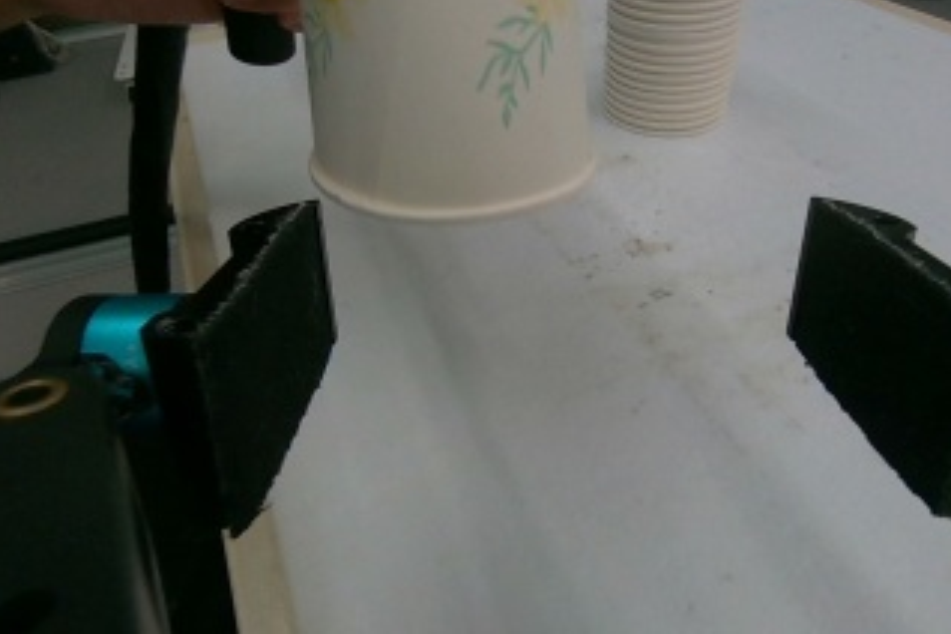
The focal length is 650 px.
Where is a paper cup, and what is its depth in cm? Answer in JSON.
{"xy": [444, 34], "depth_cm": 12.3}
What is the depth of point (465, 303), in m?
0.270
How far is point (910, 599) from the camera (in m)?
0.173
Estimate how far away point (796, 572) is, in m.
0.180
